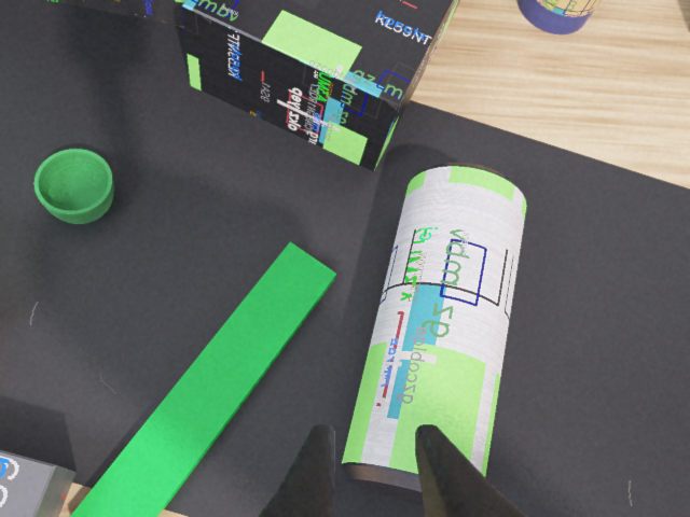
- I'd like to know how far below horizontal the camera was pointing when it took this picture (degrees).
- 66 deg
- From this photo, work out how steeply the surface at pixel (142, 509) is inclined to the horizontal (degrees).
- 0 deg
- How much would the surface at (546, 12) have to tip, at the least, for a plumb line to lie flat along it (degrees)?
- 1 deg
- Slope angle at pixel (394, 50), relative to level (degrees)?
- 0 deg
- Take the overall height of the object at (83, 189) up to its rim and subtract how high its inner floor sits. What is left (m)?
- 0.011 metres
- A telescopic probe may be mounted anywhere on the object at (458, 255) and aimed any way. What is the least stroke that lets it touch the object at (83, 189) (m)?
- 0.125 metres
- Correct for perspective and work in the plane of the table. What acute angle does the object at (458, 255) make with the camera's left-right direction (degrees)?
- 76 deg
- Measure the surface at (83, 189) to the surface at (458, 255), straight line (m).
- 0.169 metres
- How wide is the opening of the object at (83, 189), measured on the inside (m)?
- 0.029 metres
